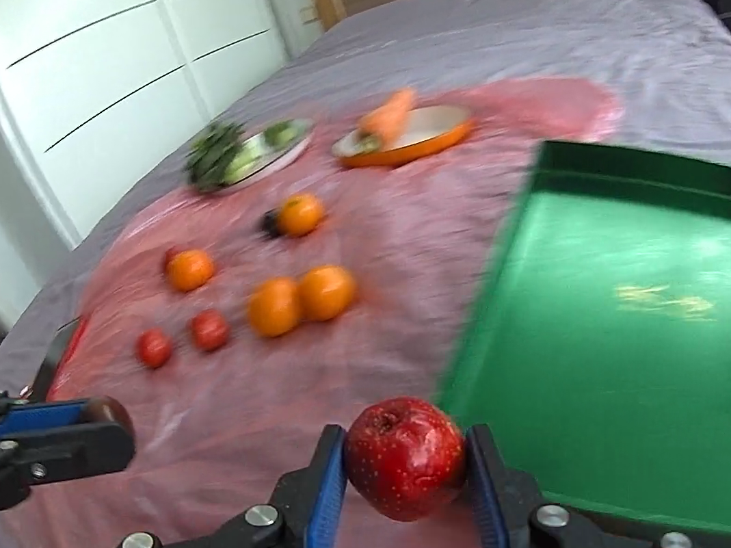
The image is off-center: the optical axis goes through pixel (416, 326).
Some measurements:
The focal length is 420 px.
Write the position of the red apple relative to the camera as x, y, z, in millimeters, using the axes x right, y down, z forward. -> (0, 34, 97)
